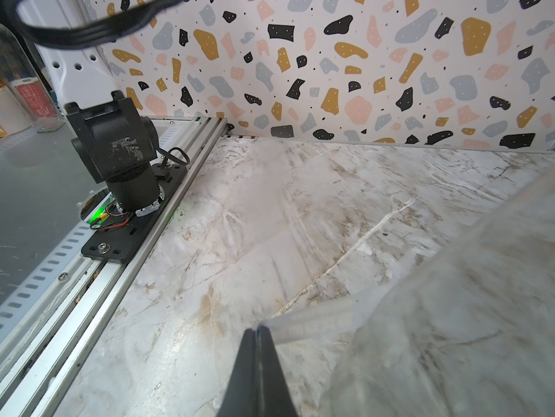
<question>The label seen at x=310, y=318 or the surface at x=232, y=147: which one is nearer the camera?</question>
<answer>the label seen at x=310, y=318</answer>
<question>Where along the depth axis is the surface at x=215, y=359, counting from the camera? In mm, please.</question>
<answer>215 mm</answer>
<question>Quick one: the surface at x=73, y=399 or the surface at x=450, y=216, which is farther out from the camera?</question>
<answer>the surface at x=450, y=216</answer>
